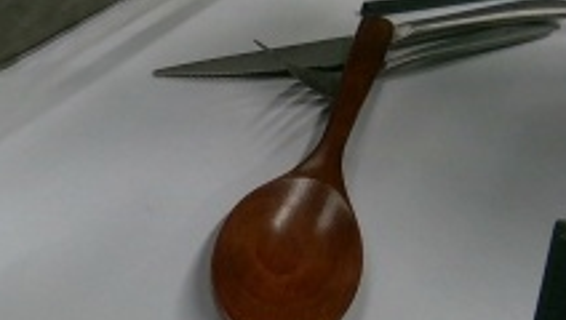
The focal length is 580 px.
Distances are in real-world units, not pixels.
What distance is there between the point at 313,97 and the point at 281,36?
1.80 inches

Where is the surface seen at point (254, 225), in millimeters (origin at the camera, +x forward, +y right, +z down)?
(162, -8, 18)

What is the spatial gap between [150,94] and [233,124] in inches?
1.36

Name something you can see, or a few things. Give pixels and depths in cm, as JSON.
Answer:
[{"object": "fork", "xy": [481, 44], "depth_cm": 30.0}, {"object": "knife", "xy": [262, 54], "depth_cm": 25.5}, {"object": "brown wooden spoon", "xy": [289, 252], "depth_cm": 15.8}]

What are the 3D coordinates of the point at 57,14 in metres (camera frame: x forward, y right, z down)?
(0.230, -0.092, -0.059)

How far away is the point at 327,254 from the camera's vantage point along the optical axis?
16.3 centimetres

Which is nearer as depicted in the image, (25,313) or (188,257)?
(25,313)

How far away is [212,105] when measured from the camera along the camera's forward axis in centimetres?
22.6

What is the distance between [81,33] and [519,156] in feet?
0.61

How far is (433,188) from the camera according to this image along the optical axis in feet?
0.72

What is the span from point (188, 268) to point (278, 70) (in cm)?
11.0

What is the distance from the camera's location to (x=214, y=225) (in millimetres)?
183

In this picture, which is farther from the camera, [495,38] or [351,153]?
[495,38]

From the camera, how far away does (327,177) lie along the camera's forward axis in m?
0.19

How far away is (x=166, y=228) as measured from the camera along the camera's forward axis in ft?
0.58

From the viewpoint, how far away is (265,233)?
0.16 meters

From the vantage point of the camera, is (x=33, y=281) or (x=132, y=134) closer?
(x=33, y=281)

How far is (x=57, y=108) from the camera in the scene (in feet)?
0.68
